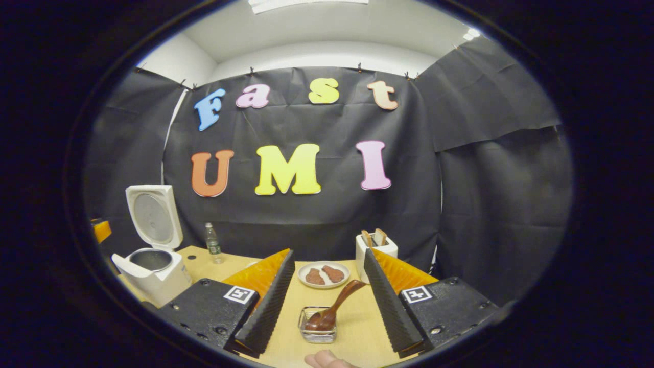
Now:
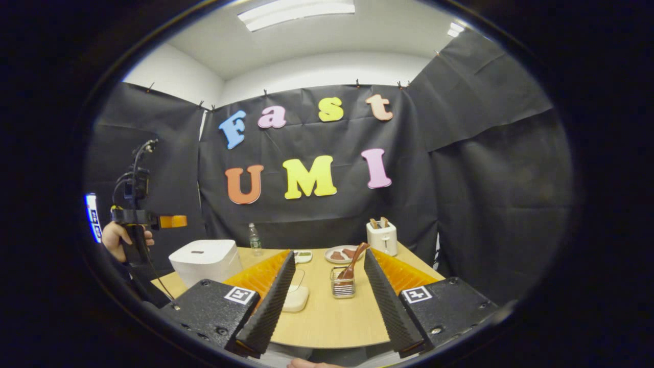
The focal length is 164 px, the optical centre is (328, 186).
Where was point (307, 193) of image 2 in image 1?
[283, 189]
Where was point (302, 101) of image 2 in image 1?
[291, 81]
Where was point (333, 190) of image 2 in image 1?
[316, 188]
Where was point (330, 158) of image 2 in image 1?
[316, 148]
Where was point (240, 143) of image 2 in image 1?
[213, 125]
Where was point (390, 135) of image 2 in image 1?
[392, 128]
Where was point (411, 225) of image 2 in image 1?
[408, 236]
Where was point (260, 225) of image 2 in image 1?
[223, 225]
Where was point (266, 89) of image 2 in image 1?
[253, 66]
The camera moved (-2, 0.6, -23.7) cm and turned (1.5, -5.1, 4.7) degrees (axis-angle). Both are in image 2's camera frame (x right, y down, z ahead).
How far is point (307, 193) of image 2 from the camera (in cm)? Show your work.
Same point in image 1: (283, 189)
Lens distortion: small
Without the rotation = (283, 189) rotated by (-1.5, 5.1, -4.7) degrees = (299, 196)
Parallax in x = 299 - 307 = -8 px, too small to triangulate
Depth ≈ 109.0 cm
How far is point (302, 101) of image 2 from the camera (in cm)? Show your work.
Same point in image 1: (291, 81)
Lens distortion: too large to triangulate
Depth ≈ 119.3 cm
